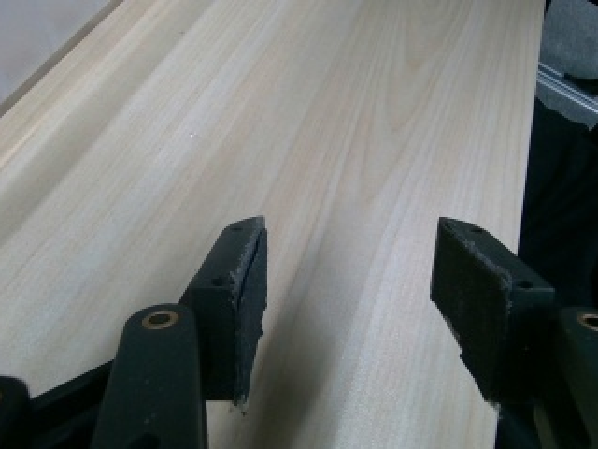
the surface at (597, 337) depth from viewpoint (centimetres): 6
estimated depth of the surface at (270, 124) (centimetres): 17
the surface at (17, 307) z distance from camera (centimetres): 12
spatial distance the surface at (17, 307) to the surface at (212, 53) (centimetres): 12
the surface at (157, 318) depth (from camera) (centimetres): 7
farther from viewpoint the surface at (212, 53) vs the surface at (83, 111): surface at (212, 53)
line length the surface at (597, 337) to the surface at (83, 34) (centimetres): 19
